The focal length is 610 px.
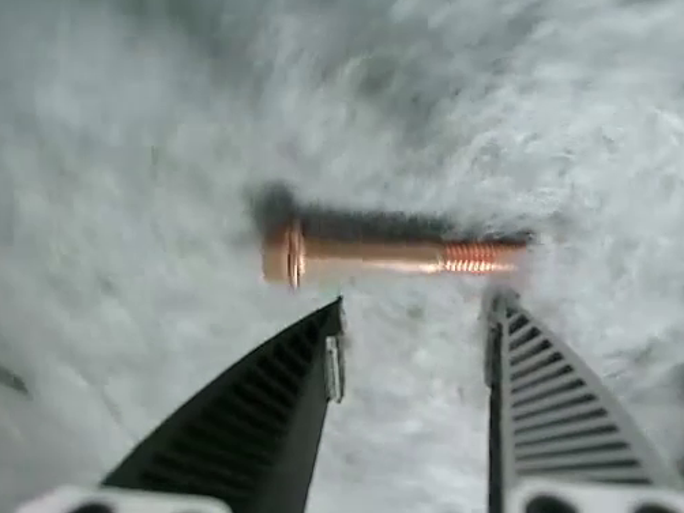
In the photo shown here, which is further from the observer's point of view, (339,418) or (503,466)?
(339,418)

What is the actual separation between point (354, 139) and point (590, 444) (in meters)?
0.103

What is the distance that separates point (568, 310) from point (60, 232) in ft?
0.508

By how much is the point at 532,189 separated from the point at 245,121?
3.18 inches

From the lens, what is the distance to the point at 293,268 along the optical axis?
0.584 feet

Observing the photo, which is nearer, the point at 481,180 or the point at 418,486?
the point at 481,180

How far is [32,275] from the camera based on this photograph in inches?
7.73

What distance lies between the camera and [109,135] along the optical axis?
0.172 metres

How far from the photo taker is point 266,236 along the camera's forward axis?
0.182 meters

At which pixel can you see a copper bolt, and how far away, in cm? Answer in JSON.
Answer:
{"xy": [390, 255], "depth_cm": 17.7}

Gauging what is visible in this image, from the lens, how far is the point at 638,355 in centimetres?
19.0

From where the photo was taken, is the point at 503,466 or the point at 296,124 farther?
the point at 296,124

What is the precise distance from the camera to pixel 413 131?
0.538 feet

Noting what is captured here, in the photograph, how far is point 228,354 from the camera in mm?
204

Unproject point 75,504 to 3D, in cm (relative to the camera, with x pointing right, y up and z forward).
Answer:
(-3.2, -3.0, 7.7)

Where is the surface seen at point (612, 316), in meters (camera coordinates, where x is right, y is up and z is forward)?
(0.082, -0.018, 0.184)

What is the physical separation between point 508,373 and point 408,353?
0.092 meters

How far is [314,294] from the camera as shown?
0.191 metres
